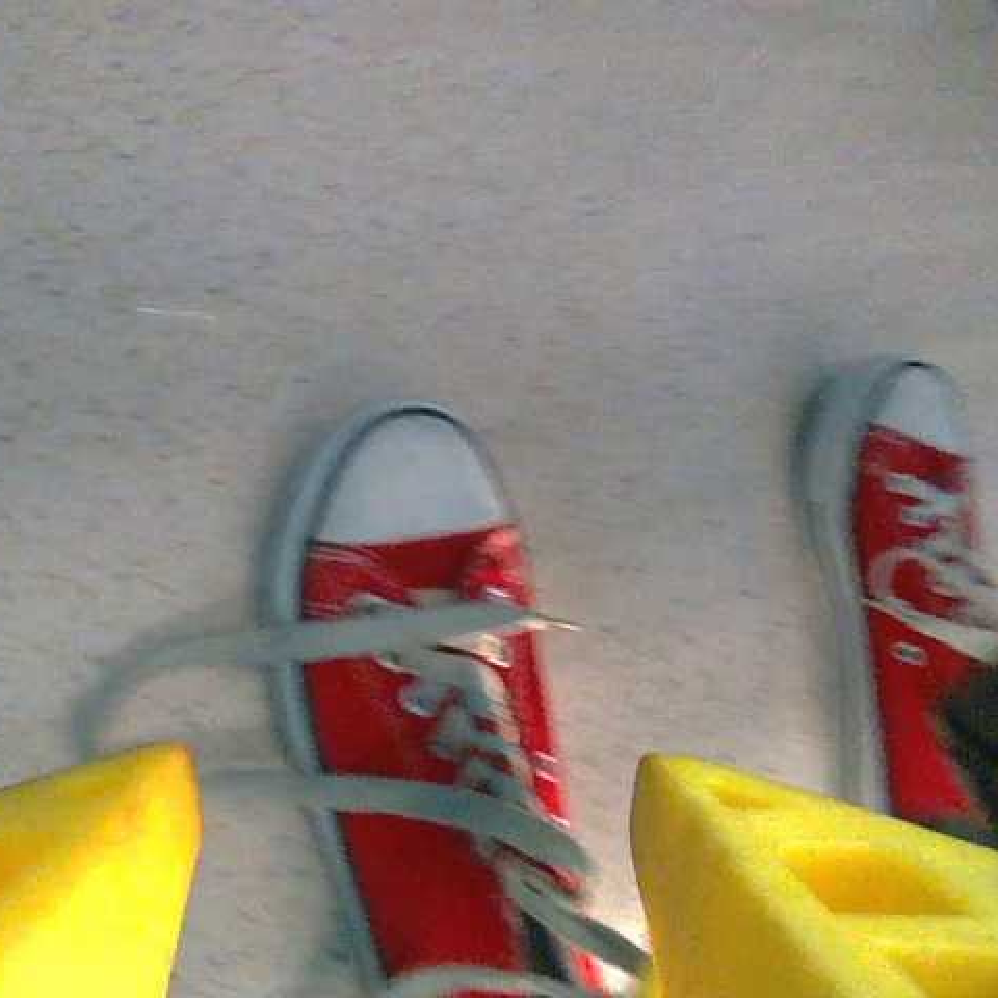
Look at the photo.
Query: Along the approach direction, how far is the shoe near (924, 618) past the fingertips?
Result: 204 millimetres
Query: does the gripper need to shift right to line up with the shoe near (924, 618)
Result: yes
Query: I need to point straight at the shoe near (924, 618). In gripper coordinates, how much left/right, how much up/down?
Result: 206 millimetres to the right and 119 millimetres down
